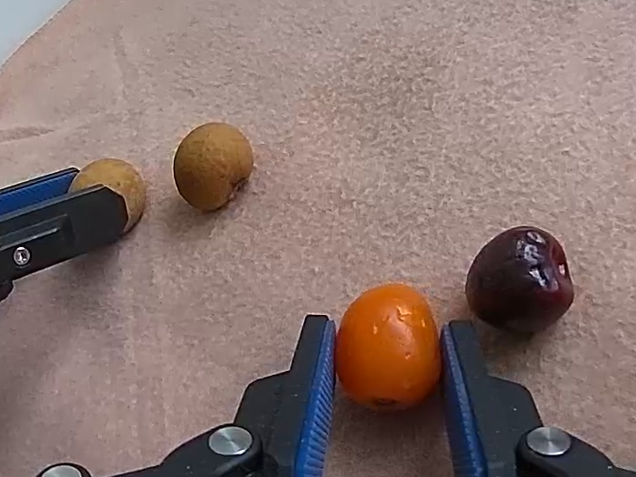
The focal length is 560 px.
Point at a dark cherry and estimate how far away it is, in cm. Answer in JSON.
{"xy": [519, 281], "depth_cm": 11.6}
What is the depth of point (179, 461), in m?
0.073
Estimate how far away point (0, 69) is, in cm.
27.1
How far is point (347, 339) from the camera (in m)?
0.115
